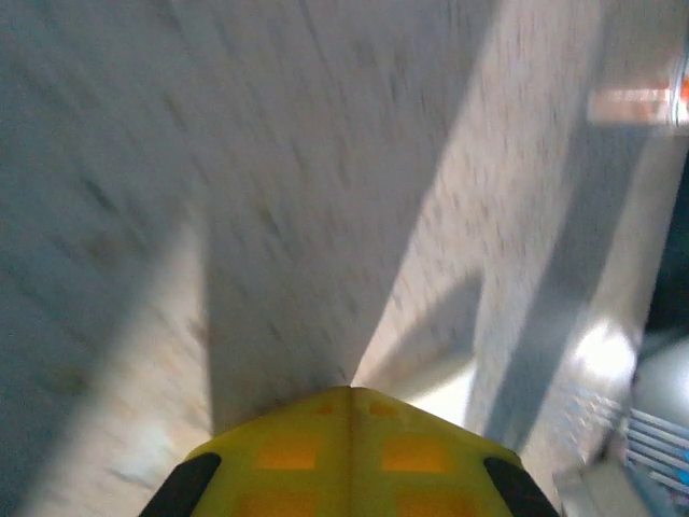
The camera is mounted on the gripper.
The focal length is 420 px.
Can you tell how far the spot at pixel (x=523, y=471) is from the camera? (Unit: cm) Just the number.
6.1
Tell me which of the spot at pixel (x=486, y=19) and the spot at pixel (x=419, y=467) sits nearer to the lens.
spot at pixel (x=419, y=467)
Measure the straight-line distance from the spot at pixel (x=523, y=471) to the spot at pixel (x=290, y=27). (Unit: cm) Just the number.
7.6
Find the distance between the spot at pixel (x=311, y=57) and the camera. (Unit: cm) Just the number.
7.0
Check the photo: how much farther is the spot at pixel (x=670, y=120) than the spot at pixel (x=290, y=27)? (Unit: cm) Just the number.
28.7
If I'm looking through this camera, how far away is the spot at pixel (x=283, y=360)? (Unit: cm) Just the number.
8.0
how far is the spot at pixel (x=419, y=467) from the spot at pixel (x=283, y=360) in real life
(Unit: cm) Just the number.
3.1
